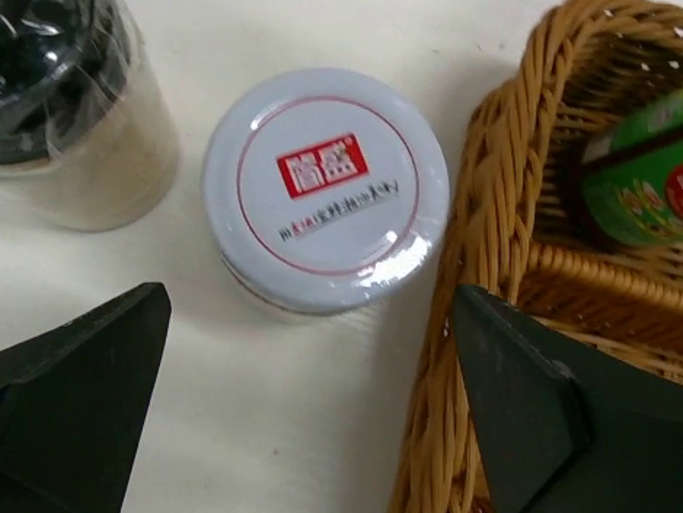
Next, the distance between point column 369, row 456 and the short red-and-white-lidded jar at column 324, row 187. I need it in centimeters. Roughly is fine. 13cm.
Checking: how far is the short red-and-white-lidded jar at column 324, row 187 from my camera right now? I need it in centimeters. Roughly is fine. 14cm.
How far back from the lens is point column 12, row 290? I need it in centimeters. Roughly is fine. 21cm.
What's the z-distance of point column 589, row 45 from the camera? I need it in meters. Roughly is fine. 0.21m.
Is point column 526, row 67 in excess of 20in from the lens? No.
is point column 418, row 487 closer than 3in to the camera No.
